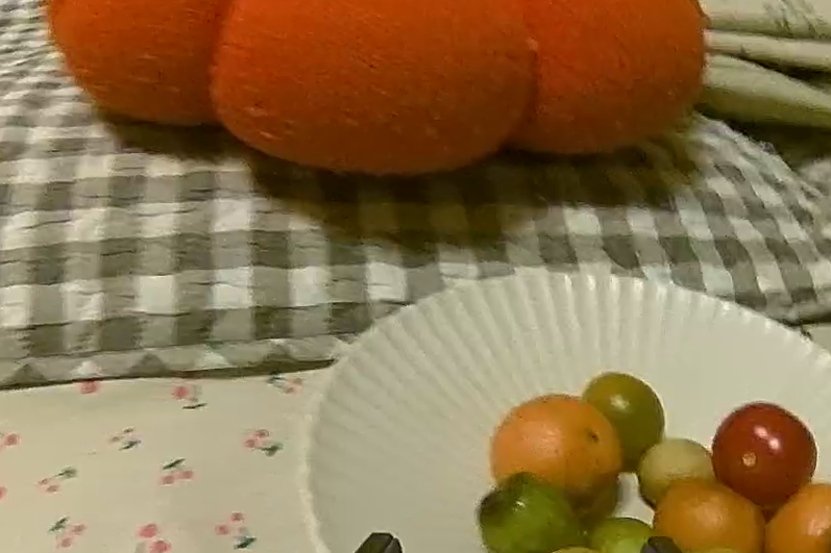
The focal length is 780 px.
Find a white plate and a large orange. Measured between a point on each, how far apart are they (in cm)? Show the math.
White plate: at (407, 415), depth ≈ 25.5 cm
Large orange: at (558, 438), depth ≈ 24.1 cm
Gap in the image plane ≈ 5.0 cm
Depth gap = 25.5 - 24.1 = 1.4 cm
Distance = √(gap in the image plane² + depth gap²) = √(5.0² + 1.4²) = 5.2 cm
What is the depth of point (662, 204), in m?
0.375
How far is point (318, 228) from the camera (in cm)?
31.1
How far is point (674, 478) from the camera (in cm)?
25.5
